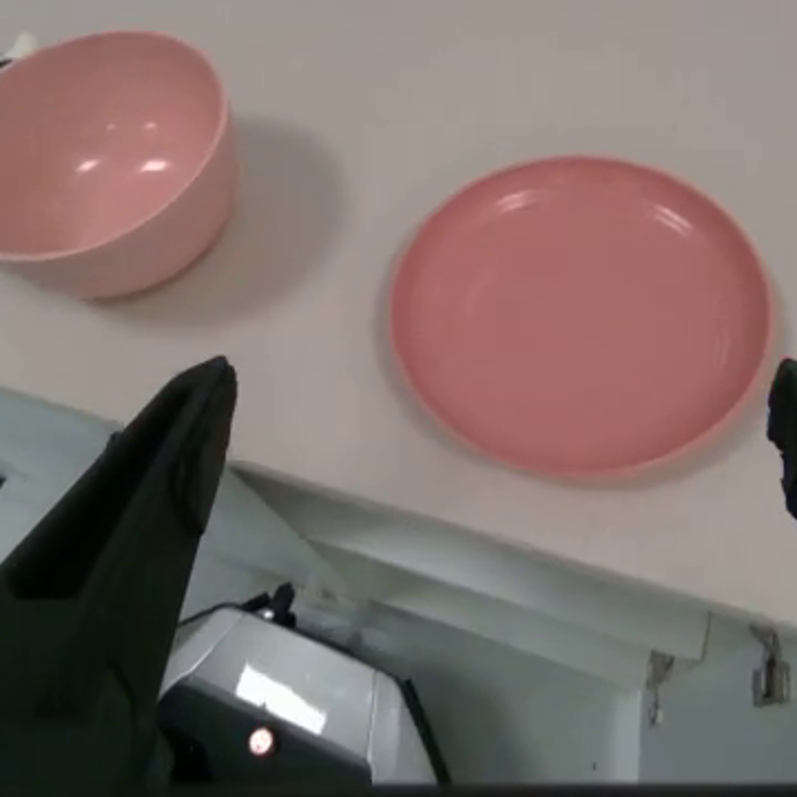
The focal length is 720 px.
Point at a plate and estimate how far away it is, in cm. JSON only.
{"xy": [585, 313], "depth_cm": 34.6}
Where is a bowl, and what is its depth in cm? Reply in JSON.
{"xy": [78, 180], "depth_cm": 39.2}
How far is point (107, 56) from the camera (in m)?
0.36
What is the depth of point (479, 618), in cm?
90.7
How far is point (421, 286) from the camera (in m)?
0.35
